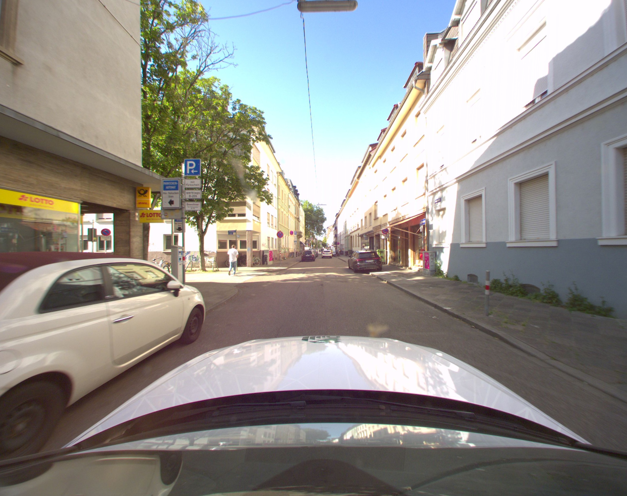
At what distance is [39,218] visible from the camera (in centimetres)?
533

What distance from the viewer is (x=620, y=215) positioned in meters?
4.71

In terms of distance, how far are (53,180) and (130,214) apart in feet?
7.20

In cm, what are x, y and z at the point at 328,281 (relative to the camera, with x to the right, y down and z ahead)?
(51, 159, 1106)

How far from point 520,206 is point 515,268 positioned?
1840 millimetres

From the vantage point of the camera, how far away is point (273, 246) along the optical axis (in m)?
28.7

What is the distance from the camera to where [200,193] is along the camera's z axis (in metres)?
5.91

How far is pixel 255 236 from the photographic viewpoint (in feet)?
73.7

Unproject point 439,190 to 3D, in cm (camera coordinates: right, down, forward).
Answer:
(600, -271, 1159)

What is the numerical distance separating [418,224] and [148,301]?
1452 centimetres

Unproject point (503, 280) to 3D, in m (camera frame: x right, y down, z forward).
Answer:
(5.90, 1.05, 7.44)

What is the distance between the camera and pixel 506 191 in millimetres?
7388

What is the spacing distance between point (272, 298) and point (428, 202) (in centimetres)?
1007

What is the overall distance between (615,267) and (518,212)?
287cm

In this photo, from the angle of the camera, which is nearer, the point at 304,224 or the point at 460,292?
the point at 460,292

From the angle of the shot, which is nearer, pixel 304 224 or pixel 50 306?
pixel 50 306

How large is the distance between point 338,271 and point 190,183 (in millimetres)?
11553

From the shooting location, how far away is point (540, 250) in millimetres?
6240

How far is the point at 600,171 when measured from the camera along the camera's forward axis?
16.0ft

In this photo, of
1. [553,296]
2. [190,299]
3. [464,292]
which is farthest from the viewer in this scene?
[464,292]

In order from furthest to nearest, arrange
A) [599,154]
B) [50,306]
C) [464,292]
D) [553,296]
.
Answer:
[464,292], [553,296], [599,154], [50,306]

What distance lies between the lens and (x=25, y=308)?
1.80 metres
